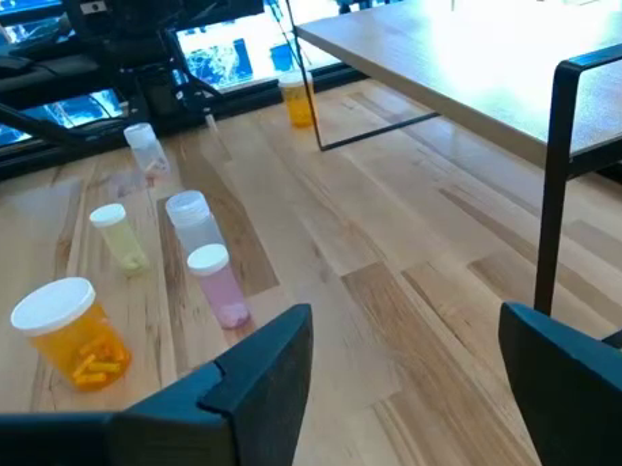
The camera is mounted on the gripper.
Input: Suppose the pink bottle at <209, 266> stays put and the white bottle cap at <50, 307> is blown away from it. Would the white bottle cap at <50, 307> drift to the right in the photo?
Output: No
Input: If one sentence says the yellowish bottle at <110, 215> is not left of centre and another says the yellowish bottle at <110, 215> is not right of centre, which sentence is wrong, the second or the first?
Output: The first
